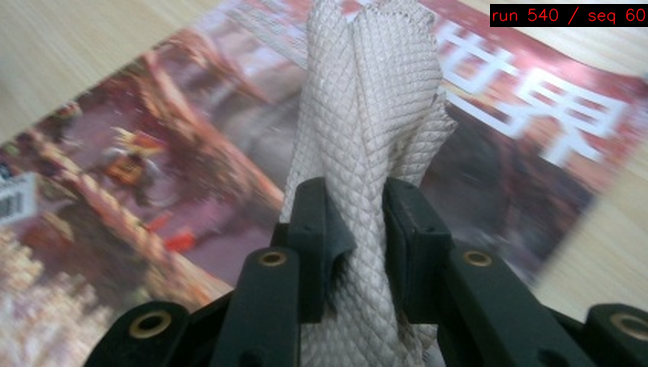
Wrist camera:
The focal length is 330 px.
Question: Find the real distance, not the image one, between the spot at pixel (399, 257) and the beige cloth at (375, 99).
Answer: approx. 4.4 cm

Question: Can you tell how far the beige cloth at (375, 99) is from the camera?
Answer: approx. 9.3 cm

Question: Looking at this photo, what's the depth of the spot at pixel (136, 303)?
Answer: approx. 10.6 cm

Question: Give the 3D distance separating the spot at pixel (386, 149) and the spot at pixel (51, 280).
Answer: approx. 11.9 cm

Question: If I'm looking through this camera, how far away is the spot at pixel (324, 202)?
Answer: approx. 8.0 cm

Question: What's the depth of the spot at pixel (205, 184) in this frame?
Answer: approx. 12.4 cm

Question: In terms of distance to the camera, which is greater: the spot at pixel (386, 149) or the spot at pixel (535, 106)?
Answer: the spot at pixel (535, 106)

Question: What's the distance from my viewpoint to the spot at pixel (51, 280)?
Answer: approx. 11.2 cm

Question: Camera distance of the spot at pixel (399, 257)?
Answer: approx. 7.2 cm

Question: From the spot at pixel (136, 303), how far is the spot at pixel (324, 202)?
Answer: approx. 7.4 cm

